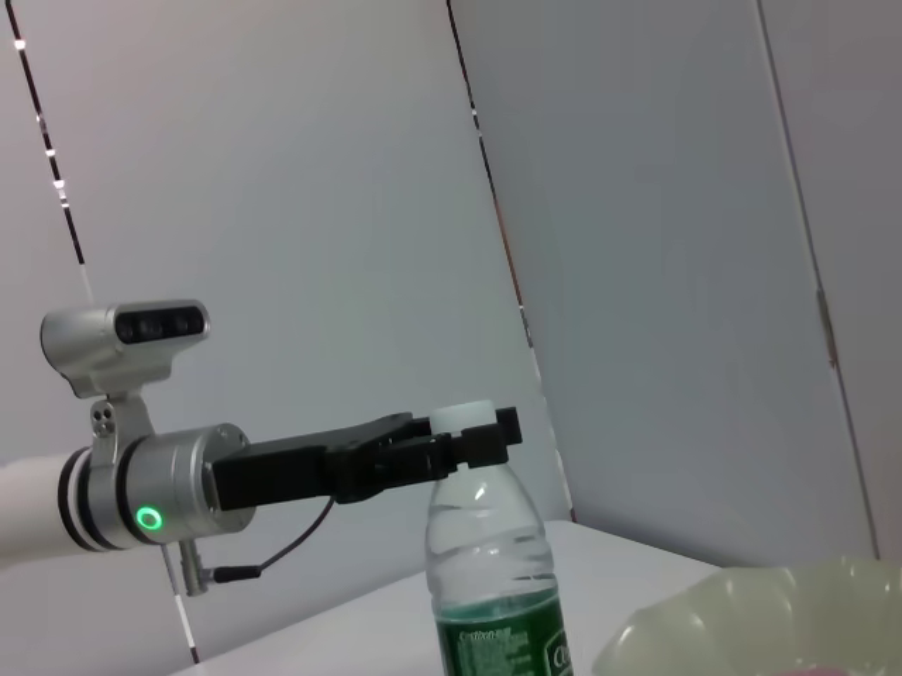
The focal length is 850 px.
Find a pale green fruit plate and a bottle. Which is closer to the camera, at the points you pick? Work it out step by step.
Pale green fruit plate: pixel (750, 620), depth ≈ 52.0 cm
Bottle: pixel (489, 564), depth ≈ 38.5 cm
Compare the depths: 38.5 < 52.0
Closer to the camera: bottle
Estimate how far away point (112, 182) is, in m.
0.759
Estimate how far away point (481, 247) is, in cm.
89.5
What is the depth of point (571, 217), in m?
0.779
